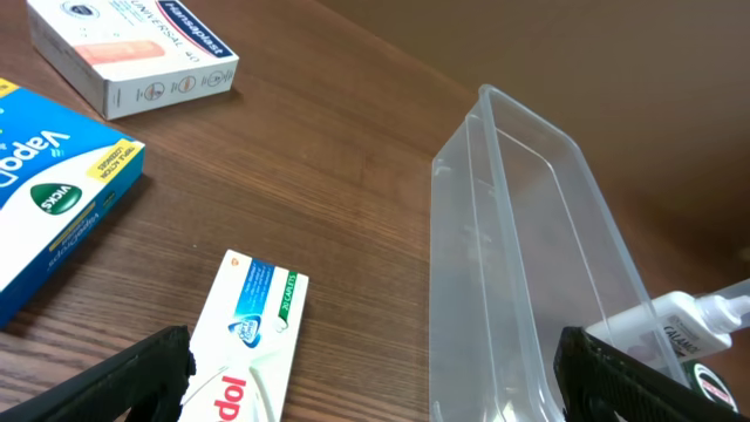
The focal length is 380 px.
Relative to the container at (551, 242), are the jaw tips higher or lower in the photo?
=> The jaw tips are lower in the photo.
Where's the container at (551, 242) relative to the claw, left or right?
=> Right, as far as I can tell.
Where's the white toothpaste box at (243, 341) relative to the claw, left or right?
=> Left, as far as I can tell.
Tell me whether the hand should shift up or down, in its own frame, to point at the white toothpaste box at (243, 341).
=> Move the gripper down.
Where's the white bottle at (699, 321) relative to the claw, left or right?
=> Right, as far as I can tell.
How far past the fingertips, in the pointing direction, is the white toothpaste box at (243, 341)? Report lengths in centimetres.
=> Approximately 7.1 centimetres.
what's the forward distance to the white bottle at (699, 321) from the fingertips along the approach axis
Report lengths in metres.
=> Something like 0.162 metres.
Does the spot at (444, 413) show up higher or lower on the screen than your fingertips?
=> In the photo, the spot at (444, 413) appears lower than the fingertips.
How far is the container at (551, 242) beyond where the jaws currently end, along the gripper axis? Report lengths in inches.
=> 9.5 inches ahead.
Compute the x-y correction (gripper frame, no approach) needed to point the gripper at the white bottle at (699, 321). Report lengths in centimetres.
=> You'd move 26.0 centimetres to the right and 14.0 centimetres down.
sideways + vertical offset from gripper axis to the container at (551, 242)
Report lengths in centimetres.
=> In the tool frame, pointing the fingers straight at the container at (551, 242) calls for a shift of 16.7 centimetres to the right and 11.2 centimetres down.
